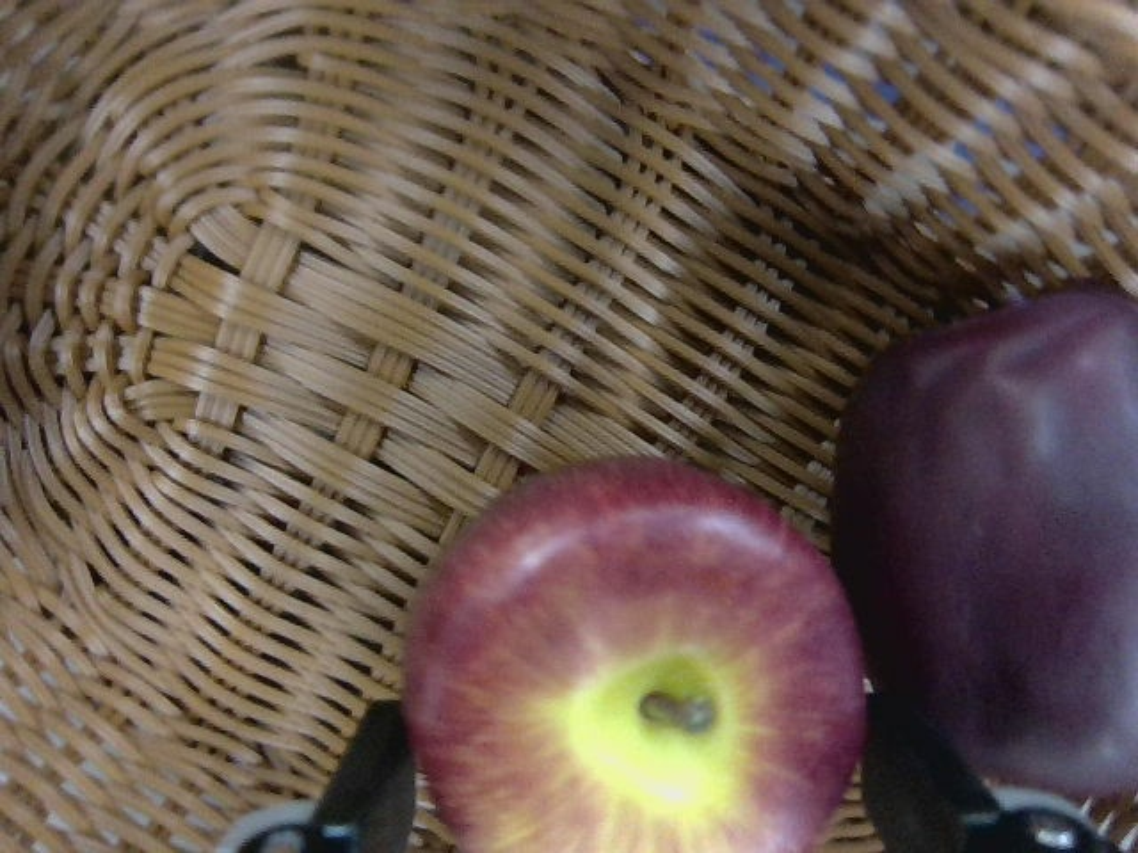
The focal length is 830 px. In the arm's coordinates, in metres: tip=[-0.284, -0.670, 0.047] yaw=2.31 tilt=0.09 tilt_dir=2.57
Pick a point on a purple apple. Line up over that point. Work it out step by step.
Purple apple: pixel (633, 649)
Going straight down, the gripper lands at: (633, 723)
Gap right in the picture ≈ -0.004 m
Gap up in the picture ≈ 0.027 m
Picture right, in the arm's axes = (cos(yaw), sin(yaw)) = (cos(2.31), sin(2.31)) = (-0.674, 0.739)
Picture up, in the arm's axes = (-sin(yaw), cos(yaw)) = (-0.739, -0.674)
Move = gap right × picture right + gap up × picture up = -0.004 × (-0.674, 0.739) + 0.027 × (-0.739, -0.674) = (-0.017, -0.021) m
Goal = tip + move = (-0.284, -0.670) + (-0.017, -0.021) = (-0.301, -0.691) m
Distance to move = √((-0.017)² + (-0.021)²) = 0.027 m
Lined up to begin with (within 0.02 m)? 0.027 ≥ 0.02, so no
